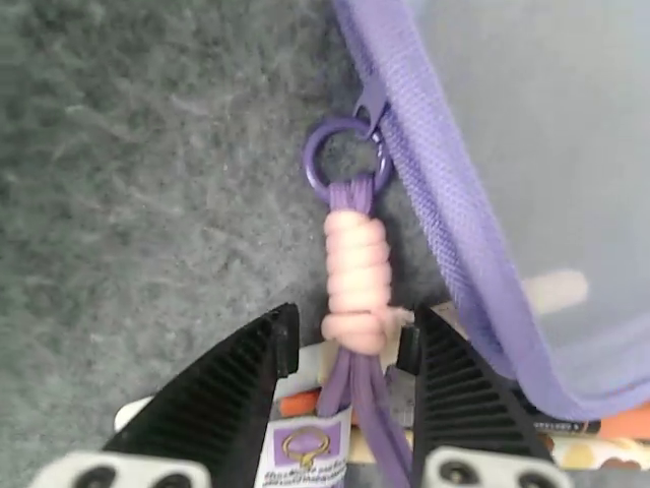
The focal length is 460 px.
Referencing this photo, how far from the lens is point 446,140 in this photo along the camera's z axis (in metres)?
0.110

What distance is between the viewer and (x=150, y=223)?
0.130 metres

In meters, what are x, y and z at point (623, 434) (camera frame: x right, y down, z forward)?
(0.095, 0.063, 0.151)

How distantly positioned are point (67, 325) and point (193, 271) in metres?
0.040

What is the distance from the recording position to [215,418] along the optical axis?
89 mm

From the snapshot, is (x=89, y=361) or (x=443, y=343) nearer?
(x=443, y=343)

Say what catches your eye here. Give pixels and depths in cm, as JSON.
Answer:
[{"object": "pouch", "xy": [528, 154], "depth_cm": 13.5}]

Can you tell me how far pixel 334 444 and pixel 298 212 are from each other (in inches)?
2.77

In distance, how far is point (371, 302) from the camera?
0.404 ft

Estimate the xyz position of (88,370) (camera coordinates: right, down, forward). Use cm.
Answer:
(-7.5, 3.8, 14.0)

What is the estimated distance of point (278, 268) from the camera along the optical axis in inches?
5.41

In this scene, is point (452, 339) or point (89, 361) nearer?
point (452, 339)

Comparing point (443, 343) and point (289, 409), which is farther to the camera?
point (289, 409)

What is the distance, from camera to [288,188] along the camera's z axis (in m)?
0.131

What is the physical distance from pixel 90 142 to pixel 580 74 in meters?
0.137

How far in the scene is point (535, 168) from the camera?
13.7cm

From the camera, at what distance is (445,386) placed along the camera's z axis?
0.322 feet
